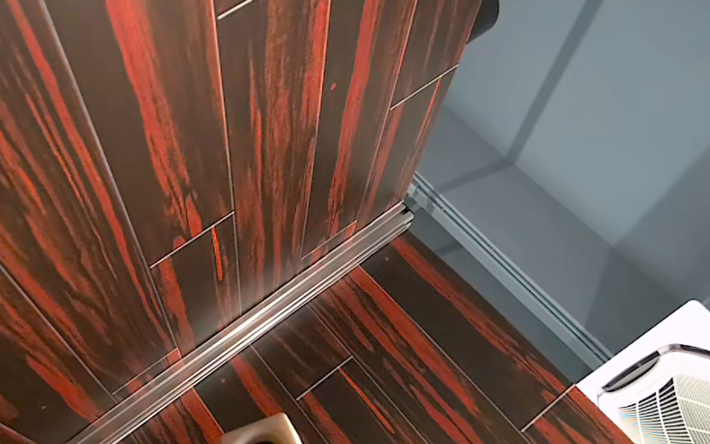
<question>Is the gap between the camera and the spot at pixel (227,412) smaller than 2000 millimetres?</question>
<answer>yes</answer>
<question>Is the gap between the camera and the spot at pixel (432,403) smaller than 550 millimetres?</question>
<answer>no</answer>
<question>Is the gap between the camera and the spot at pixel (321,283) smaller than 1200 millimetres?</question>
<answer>yes</answer>
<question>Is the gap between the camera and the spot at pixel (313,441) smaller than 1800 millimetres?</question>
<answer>yes</answer>
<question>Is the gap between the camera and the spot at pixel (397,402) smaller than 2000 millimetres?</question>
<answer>yes</answer>
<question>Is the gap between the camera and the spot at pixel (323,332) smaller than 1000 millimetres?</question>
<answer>yes</answer>
